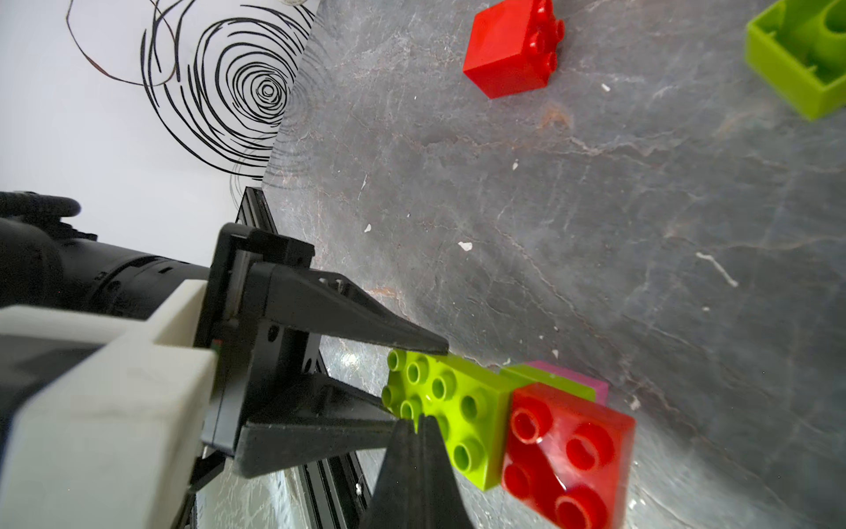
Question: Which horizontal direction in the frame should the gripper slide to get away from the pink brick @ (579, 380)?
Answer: left

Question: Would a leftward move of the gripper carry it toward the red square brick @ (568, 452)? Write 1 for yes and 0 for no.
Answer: 0

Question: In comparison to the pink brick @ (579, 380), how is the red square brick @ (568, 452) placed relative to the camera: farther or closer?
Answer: closer

